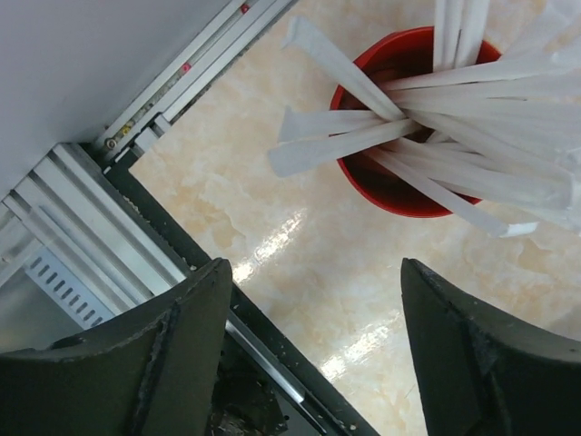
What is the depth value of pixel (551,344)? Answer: Looks like 6.9cm.
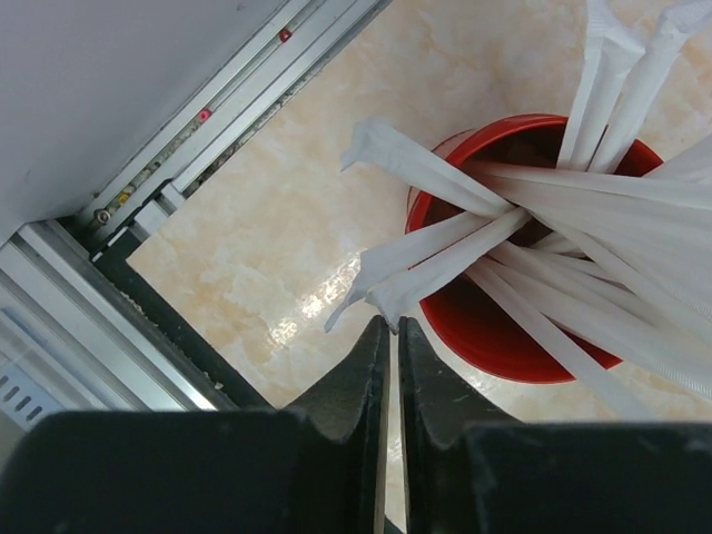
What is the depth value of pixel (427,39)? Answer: Looks like 30.0cm.
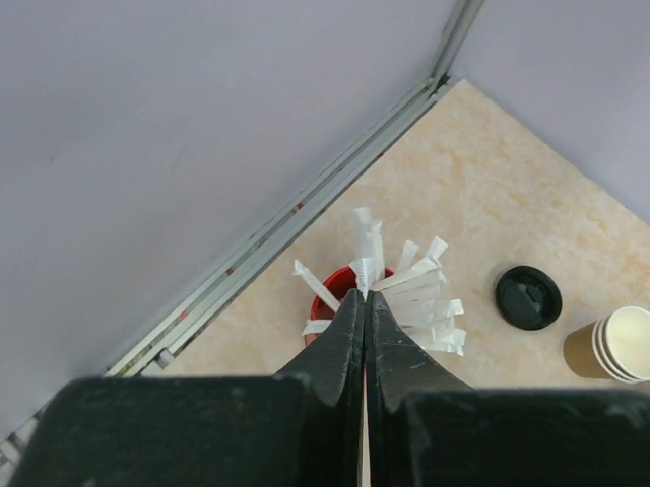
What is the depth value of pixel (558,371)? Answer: Looks like 58.7cm.
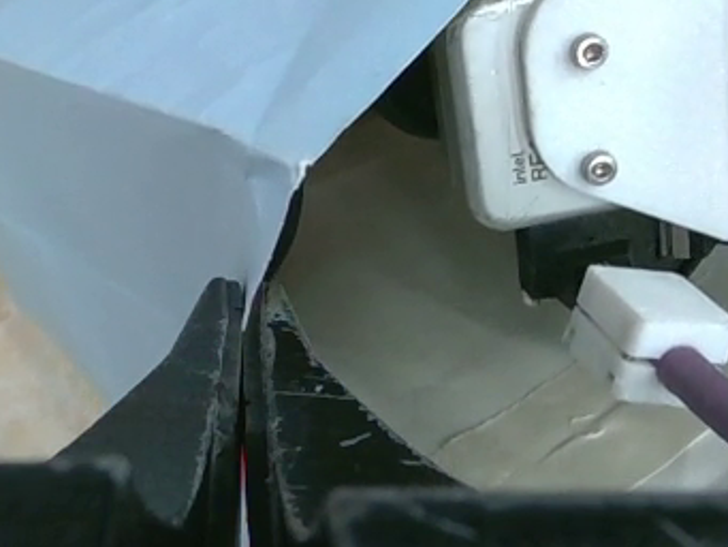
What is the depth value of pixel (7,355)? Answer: Looks like 36.4cm.
